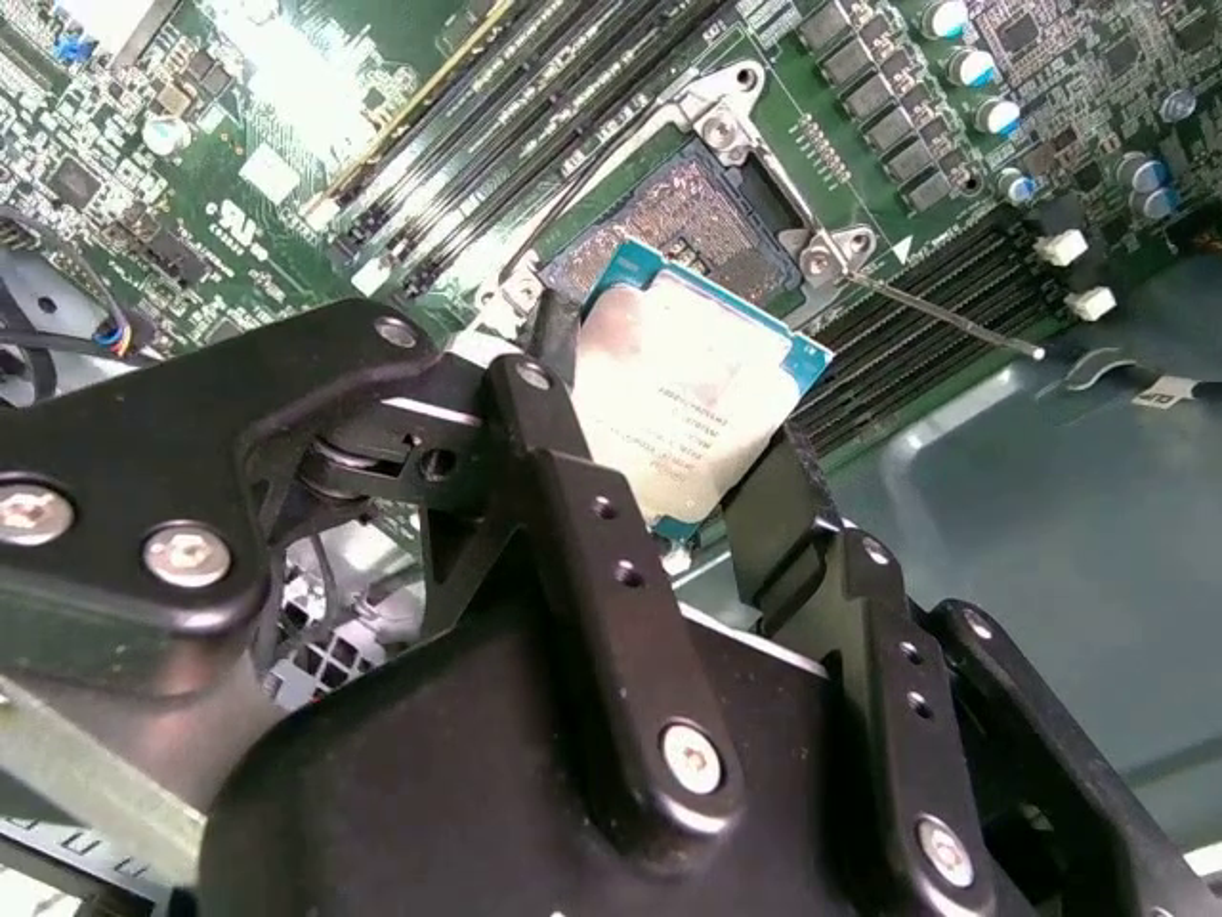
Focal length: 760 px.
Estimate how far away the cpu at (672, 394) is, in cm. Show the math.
Actual size ≈ 4.5 cm
Edges: (577, 331), (760, 453)
Size in pixels = √((760 - 577)² + (453 - 331)²) = 220 px
Distance = focal length · actual size / size in pixels = 760 · 4.5 / 220 = 15.5 cm
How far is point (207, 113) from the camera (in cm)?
20.4
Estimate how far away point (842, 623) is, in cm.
10.5
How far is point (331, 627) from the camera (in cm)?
31.6
